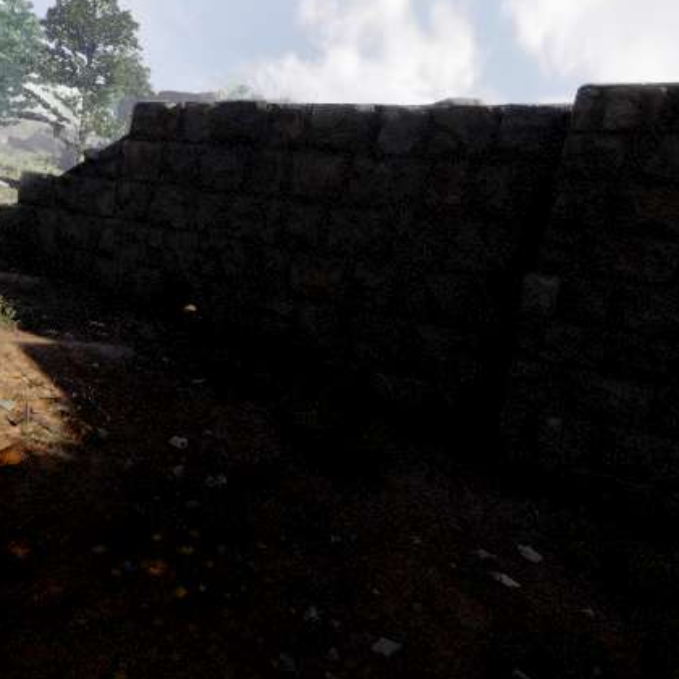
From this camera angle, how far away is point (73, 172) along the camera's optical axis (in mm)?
6327

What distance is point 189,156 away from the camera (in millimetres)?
5643

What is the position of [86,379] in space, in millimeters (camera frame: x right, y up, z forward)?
(-1822, -286, 3588)

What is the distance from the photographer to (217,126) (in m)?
5.48

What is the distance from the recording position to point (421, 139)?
4675 mm

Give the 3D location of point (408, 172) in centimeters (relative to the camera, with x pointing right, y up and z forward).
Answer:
(60, 150, 472)

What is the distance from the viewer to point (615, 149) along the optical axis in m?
3.79

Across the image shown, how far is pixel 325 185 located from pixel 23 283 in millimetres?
3387

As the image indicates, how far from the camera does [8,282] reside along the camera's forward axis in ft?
17.1

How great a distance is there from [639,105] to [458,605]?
347 centimetres

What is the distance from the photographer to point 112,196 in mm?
6081

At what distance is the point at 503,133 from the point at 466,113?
0.37 m

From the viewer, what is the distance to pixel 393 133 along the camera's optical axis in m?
4.77

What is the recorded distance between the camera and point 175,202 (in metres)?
5.72

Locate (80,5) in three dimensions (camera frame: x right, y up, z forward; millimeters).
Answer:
(-9681, 12380, 18787)
